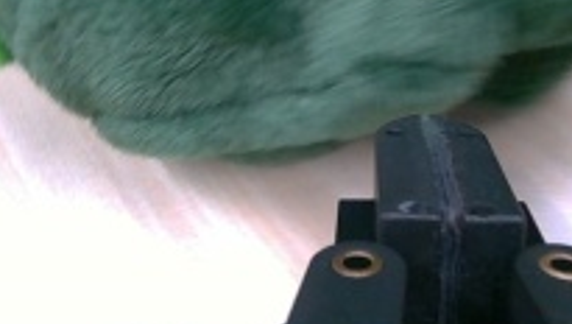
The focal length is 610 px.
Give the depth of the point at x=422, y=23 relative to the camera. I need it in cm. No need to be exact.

11

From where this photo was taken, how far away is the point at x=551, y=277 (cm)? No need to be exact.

7

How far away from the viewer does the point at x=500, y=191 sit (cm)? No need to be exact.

8

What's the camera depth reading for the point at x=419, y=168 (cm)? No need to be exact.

8

